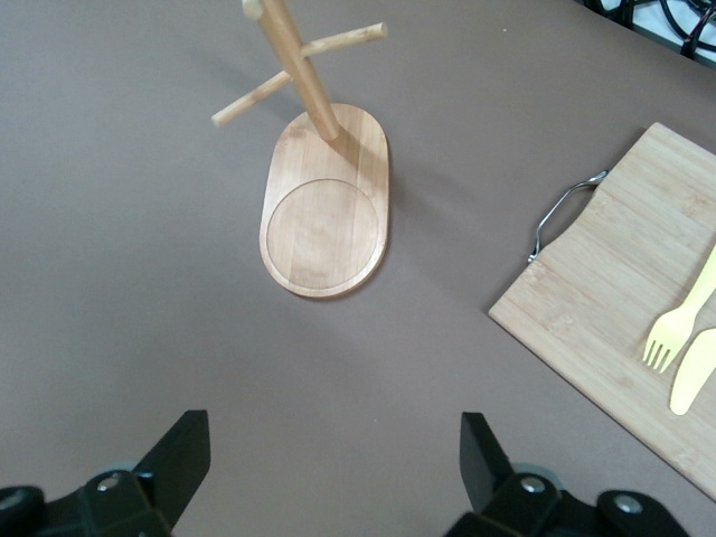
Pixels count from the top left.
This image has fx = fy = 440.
> What's the distance to the point at (415, 79) from the camera position?
48.2 cm
> The point at (53, 430) from the point at (537, 435), distance?
50.1 cm
> Taking the point at (537, 435) as the closer one, how much farther is the point at (102, 270)?
13.2 cm
> Estimate the camera's range to the point at (357, 318).
43.2 cm
